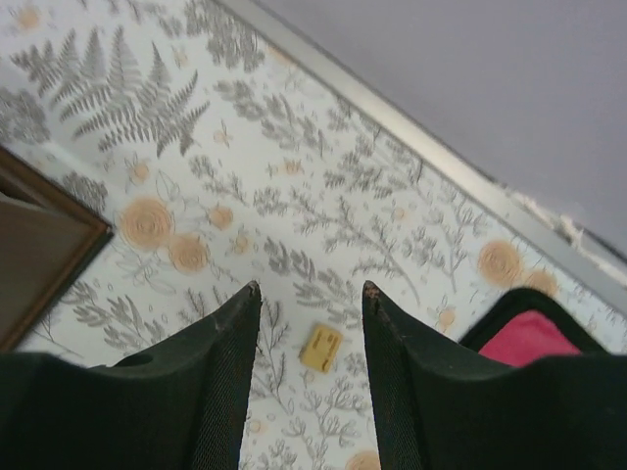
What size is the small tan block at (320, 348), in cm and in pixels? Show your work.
Physical size ≈ 3.2 cm
Edges: (312, 367), (330, 328)
Size in the image = √((330 - 312)² + (367 - 328)²) = 43 px
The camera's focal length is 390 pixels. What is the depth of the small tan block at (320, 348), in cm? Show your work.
Distance from the camera = focal length × physical size / size in the image = 390 × 3.2 / 43 = 29.0 cm
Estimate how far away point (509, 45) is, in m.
0.316
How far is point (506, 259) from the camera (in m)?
0.326
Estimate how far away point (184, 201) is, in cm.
30.4
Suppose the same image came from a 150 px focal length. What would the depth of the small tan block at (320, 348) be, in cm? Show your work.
Distance from the camera = focal length × physical size / size in the image = 150 × 3.2 / 43 = 11.2 cm
